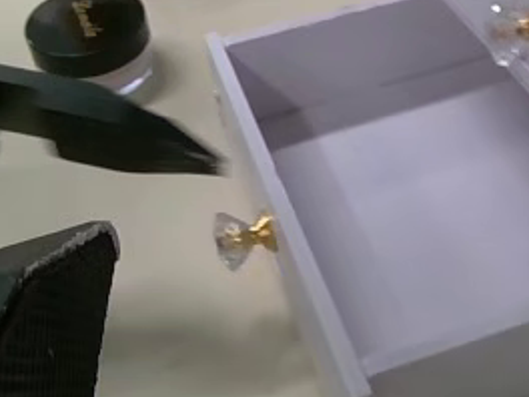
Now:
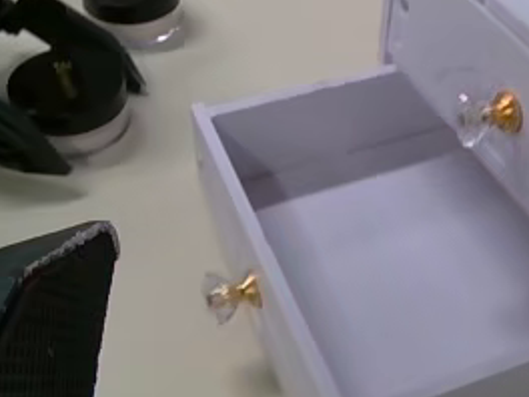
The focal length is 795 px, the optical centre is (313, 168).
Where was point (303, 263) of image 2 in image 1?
[332, 205]
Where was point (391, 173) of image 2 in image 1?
[430, 107]
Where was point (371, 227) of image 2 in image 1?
[407, 166]
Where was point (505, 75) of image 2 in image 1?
out of view
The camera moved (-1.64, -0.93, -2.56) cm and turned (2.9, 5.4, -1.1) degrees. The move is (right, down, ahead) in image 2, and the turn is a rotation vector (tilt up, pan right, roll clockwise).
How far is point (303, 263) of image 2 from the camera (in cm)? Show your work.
Match in image 1: (332, 205)
Lens distortion: small
Without the rotation = (332, 205) rotated by (-2.9, -5.4, 1.1) degrees = (256, 245)
Shift in x = 256 − 303 = -47 px
Pixels from centre = 256 − 313 = -57 px
Depth = (focal length × move right − pixels from centre × move ahead) / shift = (795 × (-1.64) − (-57) × (-2.56)) / (-47) = (-1303.8 − 145.92) / (-47) = -1449.72 / (-47) = 30.8 cm
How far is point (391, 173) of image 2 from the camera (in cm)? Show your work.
Match in image 1: (430, 107)
Lens distortion: small
Without the rotation = (430, 107) rotated by (-2.9, -5.4, 1.1) degrees = (355, 149)
Shift in x = 355 − 391 = -36 px
Pixels from centre = 355 − 313 = 42 px
Depth = (focal length × move right − pixels from centre × move ahead) / shift = (795 × (-1.64) − 42 × (-2.56)) / (-36) = (-1303.8 − (-107.52)) / (-36) = -1196.28 / (-36) = 33.2 cm
